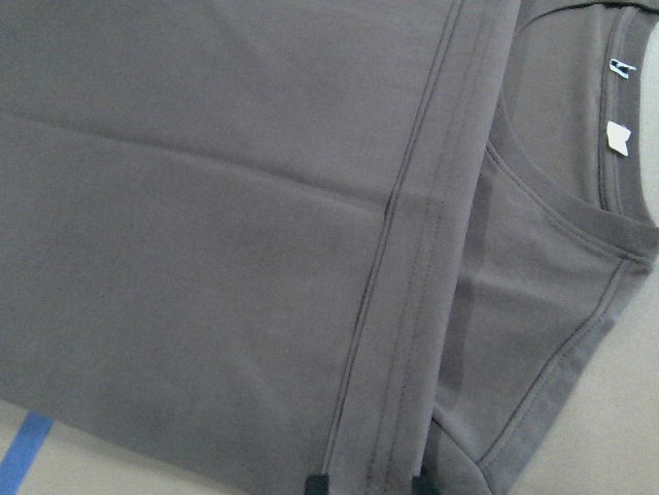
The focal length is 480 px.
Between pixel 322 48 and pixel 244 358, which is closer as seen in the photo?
pixel 244 358

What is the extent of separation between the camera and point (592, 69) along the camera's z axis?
28.1 centimetres

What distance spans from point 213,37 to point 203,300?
0.147m

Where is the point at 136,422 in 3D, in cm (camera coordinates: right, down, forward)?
(-7.2, 6.5, 17.7)

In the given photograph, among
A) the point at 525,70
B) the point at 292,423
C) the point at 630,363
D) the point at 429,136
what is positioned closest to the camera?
the point at 292,423

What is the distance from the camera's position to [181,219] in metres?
0.210

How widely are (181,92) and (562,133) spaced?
7.94 inches

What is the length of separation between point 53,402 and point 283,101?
168 millimetres

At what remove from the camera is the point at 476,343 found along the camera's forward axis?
204mm

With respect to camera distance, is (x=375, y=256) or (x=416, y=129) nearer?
(x=375, y=256)

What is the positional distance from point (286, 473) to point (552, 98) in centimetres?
23.7

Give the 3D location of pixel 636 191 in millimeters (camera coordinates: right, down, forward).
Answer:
(159, -28, 247)

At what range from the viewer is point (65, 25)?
24.6 cm

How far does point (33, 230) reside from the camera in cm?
20.0

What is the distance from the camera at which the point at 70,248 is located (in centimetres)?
19.9

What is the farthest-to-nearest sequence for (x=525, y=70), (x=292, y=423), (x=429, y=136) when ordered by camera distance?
(x=525, y=70) > (x=429, y=136) > (x=292, y=423)

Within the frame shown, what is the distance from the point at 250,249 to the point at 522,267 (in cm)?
12.5

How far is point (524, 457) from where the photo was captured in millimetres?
187

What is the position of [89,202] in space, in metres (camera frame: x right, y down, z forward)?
(-0.106, -0.019, 0.208)

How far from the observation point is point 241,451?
0.580ft

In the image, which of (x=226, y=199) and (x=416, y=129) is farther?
(x=416, y=129)

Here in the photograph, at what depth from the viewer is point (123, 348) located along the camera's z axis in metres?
0.185

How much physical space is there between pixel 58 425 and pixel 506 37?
0.300 meters
